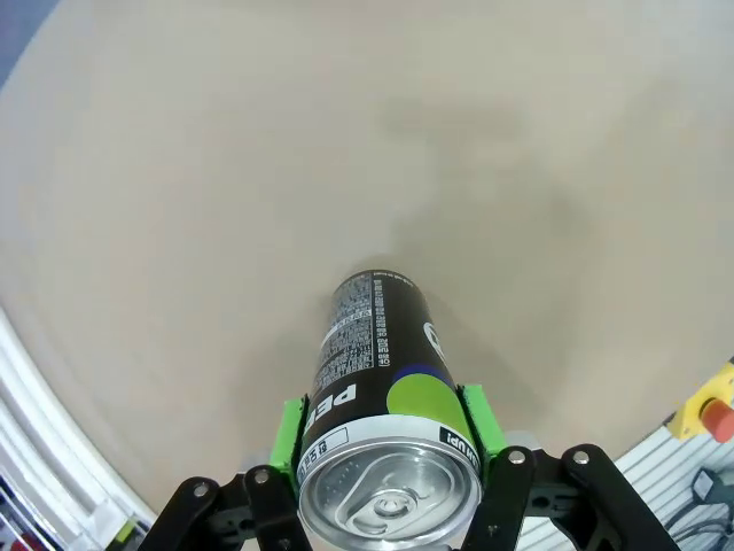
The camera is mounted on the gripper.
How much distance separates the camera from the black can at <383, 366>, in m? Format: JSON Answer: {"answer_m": 0.130}
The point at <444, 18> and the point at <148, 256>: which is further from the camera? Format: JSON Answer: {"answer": "point at <148, 256>"}
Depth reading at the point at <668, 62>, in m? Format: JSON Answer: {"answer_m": 0.198}
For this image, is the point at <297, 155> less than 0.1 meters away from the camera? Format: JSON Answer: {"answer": false}
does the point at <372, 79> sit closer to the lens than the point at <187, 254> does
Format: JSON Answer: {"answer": true}
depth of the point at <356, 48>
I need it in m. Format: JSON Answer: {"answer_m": 0.220}
